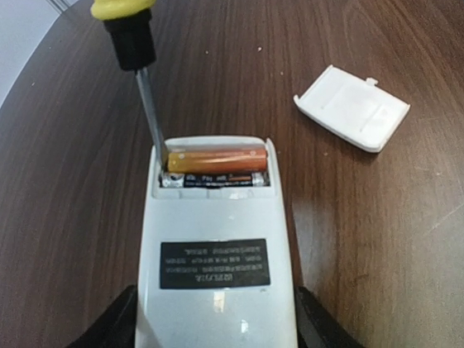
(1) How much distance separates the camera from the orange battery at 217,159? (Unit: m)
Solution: about 0.12 m
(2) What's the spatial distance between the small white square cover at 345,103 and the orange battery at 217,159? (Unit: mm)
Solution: about 68 mm
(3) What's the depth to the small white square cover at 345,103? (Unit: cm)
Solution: about 12 cm
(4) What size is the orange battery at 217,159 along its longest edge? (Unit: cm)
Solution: about 4 cm
